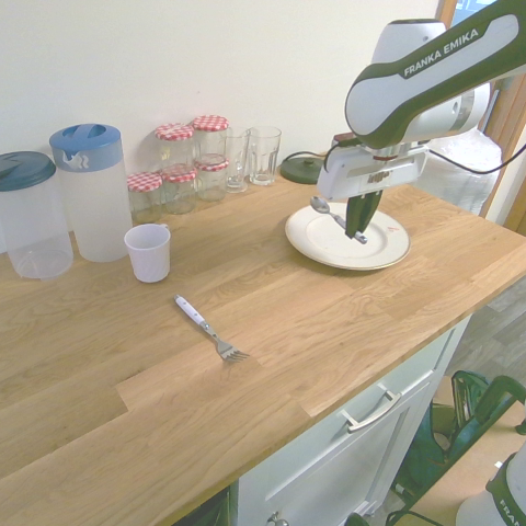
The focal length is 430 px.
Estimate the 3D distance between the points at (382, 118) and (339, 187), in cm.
18.7
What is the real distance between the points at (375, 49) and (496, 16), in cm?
23.4
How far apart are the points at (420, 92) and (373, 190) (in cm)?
27.2
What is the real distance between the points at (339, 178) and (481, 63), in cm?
28.0
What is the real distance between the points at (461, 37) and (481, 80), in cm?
4.4
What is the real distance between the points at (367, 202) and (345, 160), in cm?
12.6
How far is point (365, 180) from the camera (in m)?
0.687
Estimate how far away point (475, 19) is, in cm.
39.0
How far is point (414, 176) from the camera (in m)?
0.732
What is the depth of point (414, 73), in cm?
44.8
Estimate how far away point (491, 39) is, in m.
0.380
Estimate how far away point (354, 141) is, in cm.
64.8
